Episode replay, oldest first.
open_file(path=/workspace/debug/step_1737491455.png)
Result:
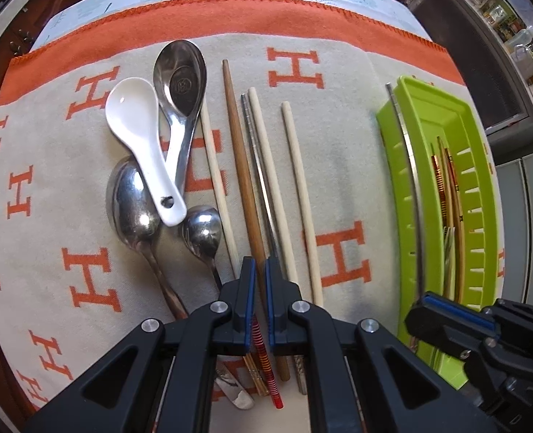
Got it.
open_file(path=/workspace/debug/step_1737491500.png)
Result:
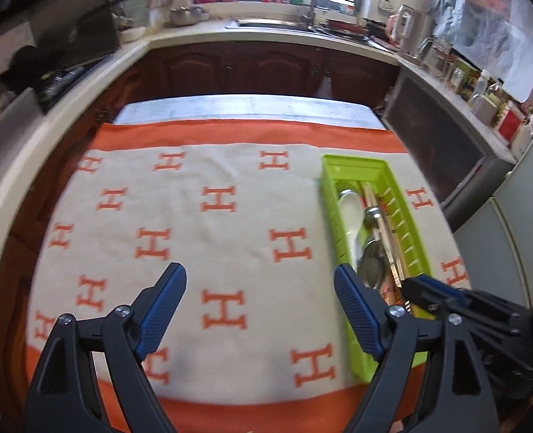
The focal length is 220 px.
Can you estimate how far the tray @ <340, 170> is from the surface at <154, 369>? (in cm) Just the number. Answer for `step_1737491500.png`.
36.2
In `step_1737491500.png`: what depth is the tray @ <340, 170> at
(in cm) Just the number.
32.9
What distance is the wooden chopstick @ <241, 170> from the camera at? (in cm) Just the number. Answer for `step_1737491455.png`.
13.4
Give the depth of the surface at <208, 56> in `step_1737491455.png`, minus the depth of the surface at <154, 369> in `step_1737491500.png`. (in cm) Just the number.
-3.4
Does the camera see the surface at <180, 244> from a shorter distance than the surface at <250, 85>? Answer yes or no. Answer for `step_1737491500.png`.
yes
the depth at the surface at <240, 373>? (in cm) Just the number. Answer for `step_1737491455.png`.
12.6
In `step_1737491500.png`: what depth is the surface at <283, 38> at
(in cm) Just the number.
64.4
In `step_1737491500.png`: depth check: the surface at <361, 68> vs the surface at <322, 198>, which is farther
surface at <361, 68>
